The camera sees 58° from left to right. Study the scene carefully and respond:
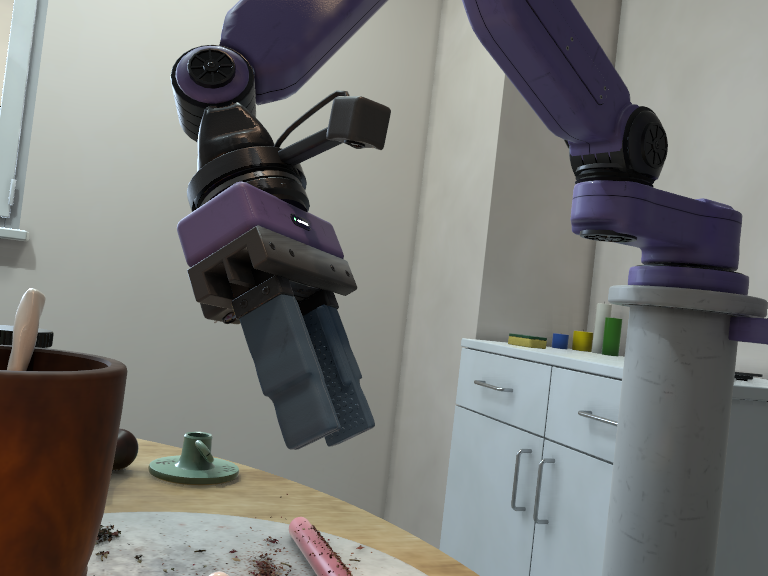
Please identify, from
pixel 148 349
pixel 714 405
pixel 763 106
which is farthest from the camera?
pixel 148 349

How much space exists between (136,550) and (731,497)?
44.70 inches

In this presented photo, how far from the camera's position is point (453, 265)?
7.422 ft

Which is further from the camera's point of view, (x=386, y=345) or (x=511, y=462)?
(x=386, y=345)

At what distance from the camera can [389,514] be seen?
2504mm

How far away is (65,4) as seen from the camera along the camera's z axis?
2.12 m

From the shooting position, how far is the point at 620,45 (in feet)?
7.32

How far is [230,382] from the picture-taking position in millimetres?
2331

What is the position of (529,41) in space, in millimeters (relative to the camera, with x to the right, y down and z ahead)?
(125, -211, 588)

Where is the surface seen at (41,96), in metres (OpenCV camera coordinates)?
(-1.048, -0.586, 2.103)

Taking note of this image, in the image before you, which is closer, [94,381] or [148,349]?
[94,381]

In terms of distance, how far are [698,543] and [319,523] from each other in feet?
1.40

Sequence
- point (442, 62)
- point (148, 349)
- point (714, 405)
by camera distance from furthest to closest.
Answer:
point (442, 62) > point (148, 349) > point (714, 405)

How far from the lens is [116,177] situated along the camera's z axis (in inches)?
86.07

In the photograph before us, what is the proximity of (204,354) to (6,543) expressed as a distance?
2070mm

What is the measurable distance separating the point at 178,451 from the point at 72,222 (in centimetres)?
163.9

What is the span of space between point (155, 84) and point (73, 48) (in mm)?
256

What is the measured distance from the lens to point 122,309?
2.20 metres

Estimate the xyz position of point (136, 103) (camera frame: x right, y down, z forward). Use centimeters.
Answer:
(-79.3, -59.1, 220.4)

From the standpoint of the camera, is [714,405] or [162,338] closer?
[714,405]

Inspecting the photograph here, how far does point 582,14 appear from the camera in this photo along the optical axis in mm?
2196

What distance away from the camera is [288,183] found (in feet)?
1.27

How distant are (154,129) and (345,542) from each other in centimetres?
199.1
